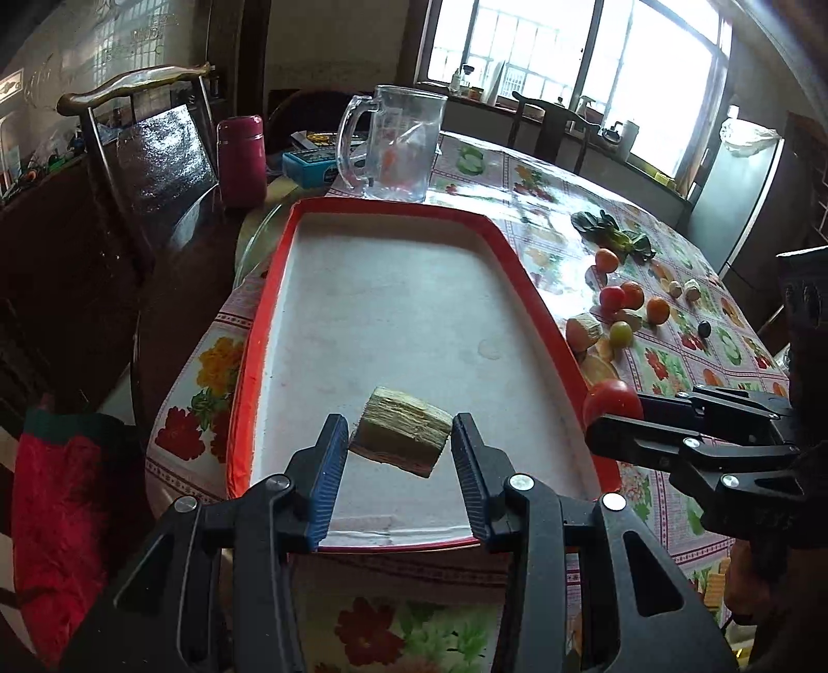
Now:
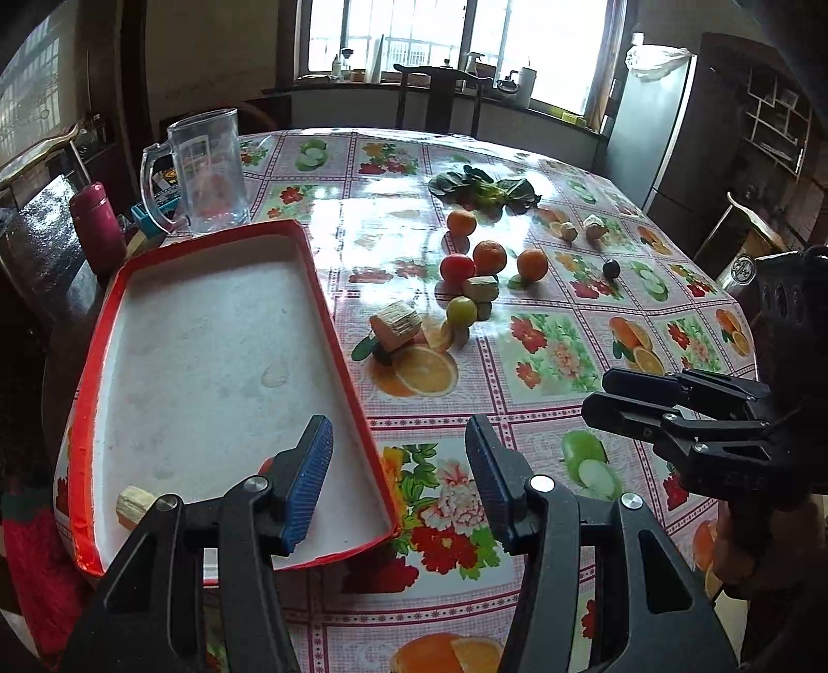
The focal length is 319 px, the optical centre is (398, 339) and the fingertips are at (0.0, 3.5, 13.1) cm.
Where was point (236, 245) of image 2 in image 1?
[423, 221]
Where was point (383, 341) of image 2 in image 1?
[575, 342]
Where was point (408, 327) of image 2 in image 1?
[596, 335]
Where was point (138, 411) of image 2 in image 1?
[323, 352]
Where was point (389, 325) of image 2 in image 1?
[586, 330]
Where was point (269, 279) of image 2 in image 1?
[463, 261]
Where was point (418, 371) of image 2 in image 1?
[595, 374]
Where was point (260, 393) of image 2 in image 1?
[477, 362]
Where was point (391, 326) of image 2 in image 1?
[587, 330]
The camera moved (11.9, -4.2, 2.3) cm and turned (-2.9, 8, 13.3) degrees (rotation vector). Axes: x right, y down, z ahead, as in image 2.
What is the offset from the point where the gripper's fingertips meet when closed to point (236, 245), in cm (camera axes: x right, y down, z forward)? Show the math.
In image 1: (423, 221)
Lens distortion: too large to triangulate
Depth by eye ≈ 29.0 cm
Right of the camera ≈ -16.7 cm
Down from the camera ≈ -9.8 cm
Offset = (right, down, depth) − fingertips = (-16.7, -9.8, 29.0) − (0.0, 3.5, 13.1) = (-16.7, -13.3, 15.9) cm
If I closed now, would that point be between the fingertips? no
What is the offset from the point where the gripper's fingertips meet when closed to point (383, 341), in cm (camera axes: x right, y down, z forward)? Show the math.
In image 1: (575, 342)
Lens distortion: too large to triangulate
Depth by eye ≈ 23.1 cm
Right of the camera = (x − centre x) × depth / focal length = (383 − 398) × 23.1 / 319 = -1.1 cm
Down from the camera = (y − centre y) × depth / focal length = (341 − 339) × 23.1 / 319 = 0.1 cm
Offset = (right, down, depth) − fingertips = (-1.1, 0.1, 23.1) − (0.0, 3.5, 13.1) = (-1.1, -3.4, 10.0) cm
If I closed now, would that point be between the fingertips? no
